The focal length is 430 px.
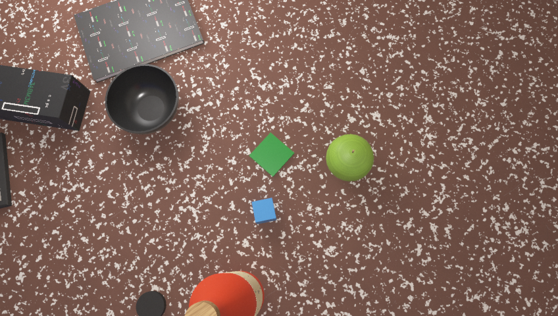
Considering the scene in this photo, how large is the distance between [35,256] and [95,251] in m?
0.099

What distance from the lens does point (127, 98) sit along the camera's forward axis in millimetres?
749

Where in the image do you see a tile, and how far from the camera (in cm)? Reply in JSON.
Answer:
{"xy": [272, 154], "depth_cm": 72.5}

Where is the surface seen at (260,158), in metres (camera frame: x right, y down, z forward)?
(-0.032, 0.002, 0.724)

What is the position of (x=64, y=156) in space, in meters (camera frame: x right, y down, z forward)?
(-0.372, -0.003, 0.741)

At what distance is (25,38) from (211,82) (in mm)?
364

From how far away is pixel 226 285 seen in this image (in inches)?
18.78

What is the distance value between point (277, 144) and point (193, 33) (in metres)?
0.258

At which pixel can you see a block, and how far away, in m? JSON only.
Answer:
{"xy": [264, 210], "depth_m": 0.674}

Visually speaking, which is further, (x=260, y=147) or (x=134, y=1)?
(x=134, y=1)

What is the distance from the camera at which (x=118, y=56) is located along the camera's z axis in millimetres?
770

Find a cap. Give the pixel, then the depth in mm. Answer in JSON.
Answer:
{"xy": [151, 304], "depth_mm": 666}

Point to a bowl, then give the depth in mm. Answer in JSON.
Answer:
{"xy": [142, 99], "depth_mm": 757}

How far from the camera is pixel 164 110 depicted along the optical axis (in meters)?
0.750

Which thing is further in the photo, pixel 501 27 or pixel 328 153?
pixel 501 27

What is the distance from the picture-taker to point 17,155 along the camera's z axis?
29.29 inches

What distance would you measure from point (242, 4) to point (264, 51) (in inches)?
4.15

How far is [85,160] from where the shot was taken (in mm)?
737

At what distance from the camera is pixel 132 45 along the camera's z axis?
77.5 cm

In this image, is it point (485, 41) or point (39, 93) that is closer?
point (39, 93)

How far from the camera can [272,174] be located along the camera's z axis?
71.7 centimetres
